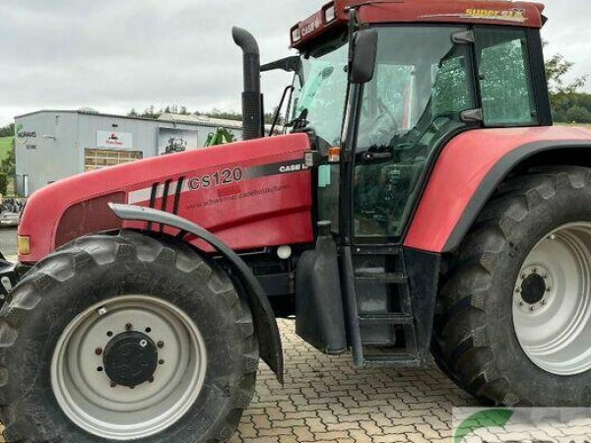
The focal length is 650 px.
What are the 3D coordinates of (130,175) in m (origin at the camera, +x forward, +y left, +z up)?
(3.57, 0.91, 0.25)

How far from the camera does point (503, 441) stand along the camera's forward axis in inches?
139

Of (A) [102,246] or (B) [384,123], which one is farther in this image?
(B) [384,123]

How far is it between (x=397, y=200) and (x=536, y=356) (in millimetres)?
1289

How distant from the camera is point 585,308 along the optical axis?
13.6 ft

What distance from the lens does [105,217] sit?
353 cm

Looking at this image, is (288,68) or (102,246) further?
(288,68)

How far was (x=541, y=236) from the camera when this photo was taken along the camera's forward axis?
3685 mm

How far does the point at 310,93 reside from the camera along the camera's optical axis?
413 centimetres

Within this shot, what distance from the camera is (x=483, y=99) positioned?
395 centimetres

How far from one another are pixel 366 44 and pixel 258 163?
91 centimetres

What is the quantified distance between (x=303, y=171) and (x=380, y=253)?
0.66 m

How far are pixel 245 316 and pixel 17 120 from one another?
28.3m

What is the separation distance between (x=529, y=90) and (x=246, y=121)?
1817mm

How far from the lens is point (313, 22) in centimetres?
398

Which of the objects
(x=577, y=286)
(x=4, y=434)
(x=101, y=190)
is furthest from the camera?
(x=577, y=286)

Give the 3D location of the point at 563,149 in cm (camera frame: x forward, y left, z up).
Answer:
(381, -155, 42)

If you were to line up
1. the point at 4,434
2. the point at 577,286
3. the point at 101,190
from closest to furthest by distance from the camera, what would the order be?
the point at 4,434 → the point at 101,190 → the point at 577,286

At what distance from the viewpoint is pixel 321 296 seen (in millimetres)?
3578

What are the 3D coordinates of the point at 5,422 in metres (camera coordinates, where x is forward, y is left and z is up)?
(2.83, 1.28, -0.89)

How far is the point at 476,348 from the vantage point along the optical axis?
352 cm

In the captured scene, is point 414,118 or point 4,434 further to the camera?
point 414,118

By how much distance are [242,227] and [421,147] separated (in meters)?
1.14
